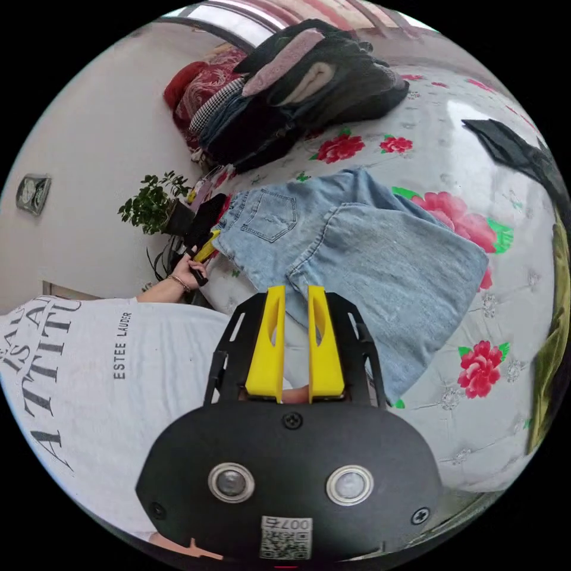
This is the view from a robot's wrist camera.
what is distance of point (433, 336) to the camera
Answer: 6.2 inches
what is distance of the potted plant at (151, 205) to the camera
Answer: 25.1 inches
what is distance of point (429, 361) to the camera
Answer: 6.0 inches
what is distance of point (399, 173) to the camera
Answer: 9.4 inches
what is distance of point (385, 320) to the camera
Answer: 7.8 inches
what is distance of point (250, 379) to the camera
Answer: 2.5 inches
